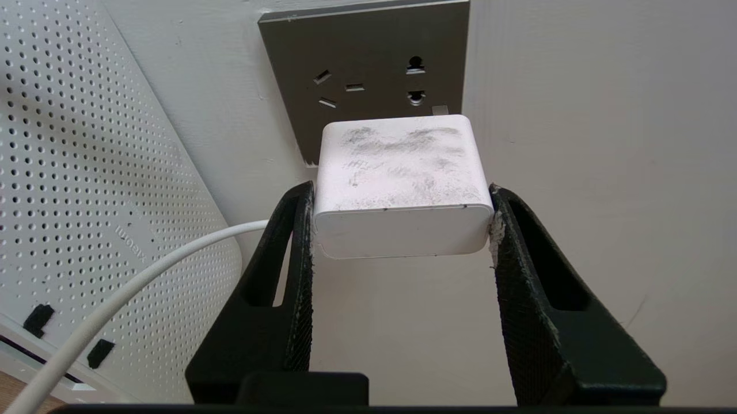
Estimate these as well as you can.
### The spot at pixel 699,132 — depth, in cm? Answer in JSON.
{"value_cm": 20.1}

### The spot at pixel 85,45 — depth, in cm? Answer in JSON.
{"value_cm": 14.4}

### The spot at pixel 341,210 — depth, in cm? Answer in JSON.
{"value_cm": 11.5}

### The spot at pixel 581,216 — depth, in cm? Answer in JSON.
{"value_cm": 25.2}

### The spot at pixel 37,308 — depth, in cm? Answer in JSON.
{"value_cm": 12.4}

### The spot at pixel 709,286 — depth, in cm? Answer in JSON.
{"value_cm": 31.1}

